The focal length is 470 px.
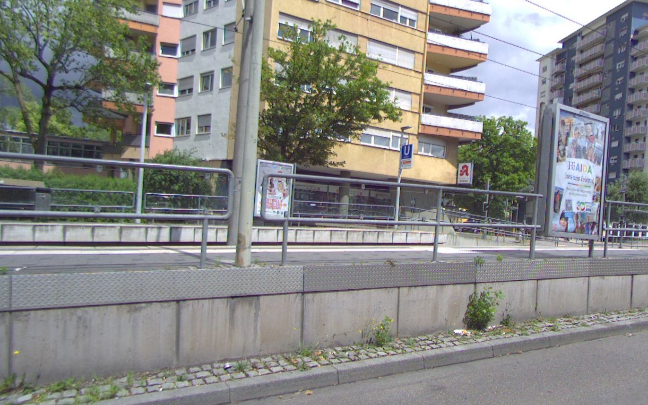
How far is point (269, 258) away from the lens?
5.23 m

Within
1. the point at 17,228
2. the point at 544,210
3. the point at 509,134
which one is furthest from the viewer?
the point at 509,134

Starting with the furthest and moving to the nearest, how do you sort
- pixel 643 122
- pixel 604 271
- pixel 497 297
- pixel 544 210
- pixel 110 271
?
1. pixel 643 122
2. pixel 604 271
3. pixel 544 210
4. pixel 497 297
5. pixel 110 271

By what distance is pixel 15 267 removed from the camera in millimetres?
3967

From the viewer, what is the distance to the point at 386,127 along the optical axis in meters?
31.8

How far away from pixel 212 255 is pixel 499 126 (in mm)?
42767

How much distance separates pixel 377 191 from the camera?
3631cm

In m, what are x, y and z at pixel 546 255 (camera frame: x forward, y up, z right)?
(6.52, -0.74, 3.23)

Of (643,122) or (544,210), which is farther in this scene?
(643,122)

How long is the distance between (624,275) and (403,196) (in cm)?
2642

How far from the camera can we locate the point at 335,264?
16.1 feet

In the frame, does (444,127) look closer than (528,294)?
No

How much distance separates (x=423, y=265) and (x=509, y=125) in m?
40.3

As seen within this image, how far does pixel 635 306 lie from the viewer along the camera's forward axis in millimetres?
7230

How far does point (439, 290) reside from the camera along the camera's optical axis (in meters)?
5.53

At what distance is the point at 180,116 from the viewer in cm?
3418

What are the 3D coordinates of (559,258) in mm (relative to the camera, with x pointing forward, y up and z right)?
(6518, -779, 3424)

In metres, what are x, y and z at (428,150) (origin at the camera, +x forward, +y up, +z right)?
(33.33, 3.57, 7.59)

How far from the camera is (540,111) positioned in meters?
6.65

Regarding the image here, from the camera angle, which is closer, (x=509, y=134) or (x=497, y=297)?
(x=497, y=297)

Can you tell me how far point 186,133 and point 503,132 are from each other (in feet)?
87.0

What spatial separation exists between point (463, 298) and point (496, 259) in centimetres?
70

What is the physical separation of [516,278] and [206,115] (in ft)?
94.2
